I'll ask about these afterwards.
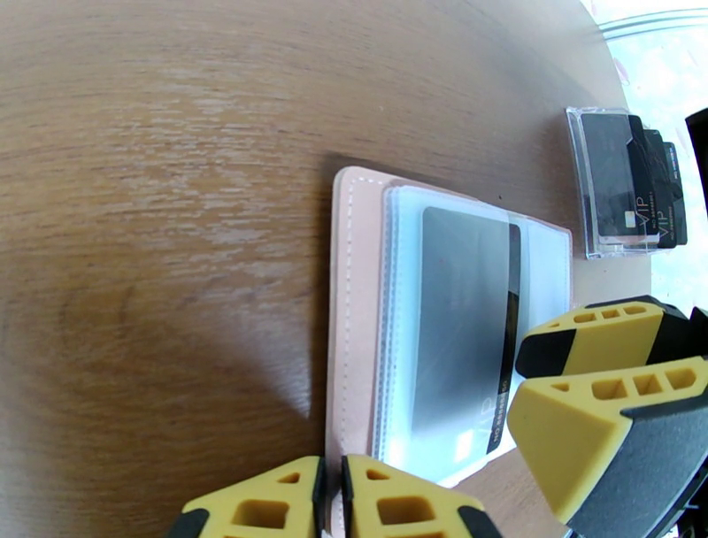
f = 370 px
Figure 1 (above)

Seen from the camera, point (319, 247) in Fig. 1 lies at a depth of 87 millimetres.
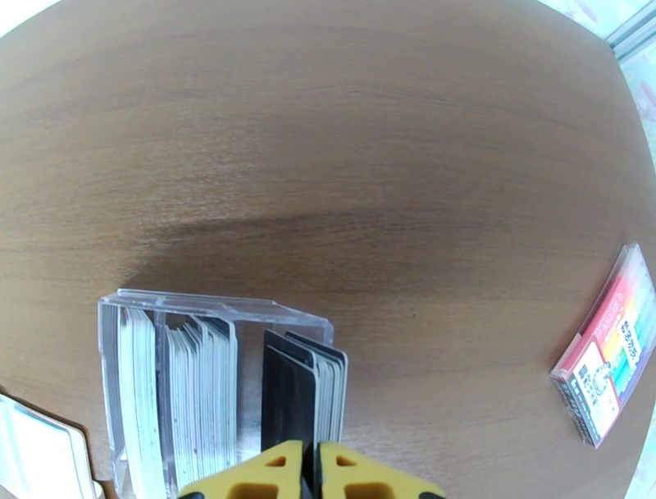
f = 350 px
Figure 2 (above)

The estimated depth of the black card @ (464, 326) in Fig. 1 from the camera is 107 millimetres.
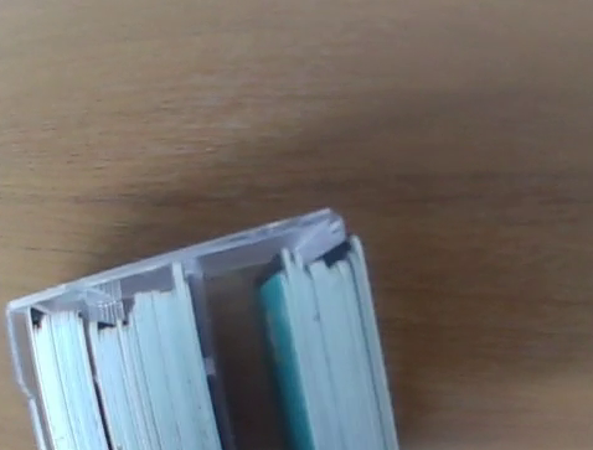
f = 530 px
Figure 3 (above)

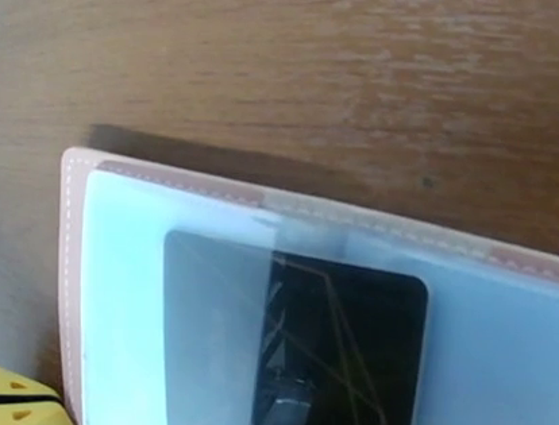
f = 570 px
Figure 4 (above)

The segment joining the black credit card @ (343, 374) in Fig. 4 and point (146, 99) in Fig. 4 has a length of 75 millimetres.
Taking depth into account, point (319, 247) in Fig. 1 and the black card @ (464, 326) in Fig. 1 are 52 millimetres apart.
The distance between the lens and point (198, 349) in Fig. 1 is 71 millimetres.
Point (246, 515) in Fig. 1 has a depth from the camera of 66 millimetres.
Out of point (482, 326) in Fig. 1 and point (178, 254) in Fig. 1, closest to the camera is point (178, 254) in Fig. 1.
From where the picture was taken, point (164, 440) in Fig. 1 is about 67 millimetres away.
